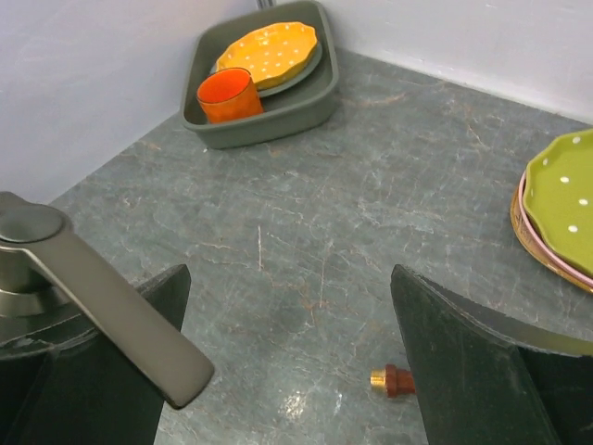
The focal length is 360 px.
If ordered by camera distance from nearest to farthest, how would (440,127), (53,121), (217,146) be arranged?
(440,127) < (217,146) < (53,121)

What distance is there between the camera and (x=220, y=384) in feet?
1.191

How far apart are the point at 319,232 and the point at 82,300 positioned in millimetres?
368

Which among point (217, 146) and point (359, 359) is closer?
point (359, 359)

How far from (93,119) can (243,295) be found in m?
0.485

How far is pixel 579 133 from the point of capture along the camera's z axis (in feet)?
1.231

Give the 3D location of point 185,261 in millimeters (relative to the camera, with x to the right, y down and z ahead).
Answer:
(-141, 50, 468)

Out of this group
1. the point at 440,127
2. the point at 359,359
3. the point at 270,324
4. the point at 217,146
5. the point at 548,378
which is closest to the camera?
the point at 548,378

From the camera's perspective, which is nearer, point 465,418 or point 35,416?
point 35,416

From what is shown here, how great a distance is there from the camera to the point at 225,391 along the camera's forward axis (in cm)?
35.7

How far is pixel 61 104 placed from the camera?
2.032 ft

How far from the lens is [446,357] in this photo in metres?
0.098

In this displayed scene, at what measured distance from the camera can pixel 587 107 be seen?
45.8cm

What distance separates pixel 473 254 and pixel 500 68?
0.996ft

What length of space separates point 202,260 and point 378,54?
475mm

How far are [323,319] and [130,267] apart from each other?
276mm

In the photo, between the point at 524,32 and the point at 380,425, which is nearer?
the point at 380,425

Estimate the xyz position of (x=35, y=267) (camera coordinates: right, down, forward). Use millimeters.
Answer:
(-66, 11, 91)

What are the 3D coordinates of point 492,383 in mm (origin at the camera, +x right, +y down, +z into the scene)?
(41, 33, 75)

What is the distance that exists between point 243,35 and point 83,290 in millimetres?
764

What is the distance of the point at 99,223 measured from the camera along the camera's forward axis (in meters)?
0.552

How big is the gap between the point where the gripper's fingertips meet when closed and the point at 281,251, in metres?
0.293

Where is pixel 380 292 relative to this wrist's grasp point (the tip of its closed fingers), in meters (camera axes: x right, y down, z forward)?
(0.092, 0.052, 0.231)

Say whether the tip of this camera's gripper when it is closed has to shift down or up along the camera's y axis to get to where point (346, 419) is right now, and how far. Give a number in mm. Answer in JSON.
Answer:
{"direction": "down", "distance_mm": 153}

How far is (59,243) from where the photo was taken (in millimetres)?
94

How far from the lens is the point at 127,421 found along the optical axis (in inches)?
3.70

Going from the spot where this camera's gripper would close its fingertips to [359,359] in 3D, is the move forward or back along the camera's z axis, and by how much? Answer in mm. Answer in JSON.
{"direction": "forward", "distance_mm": 197}
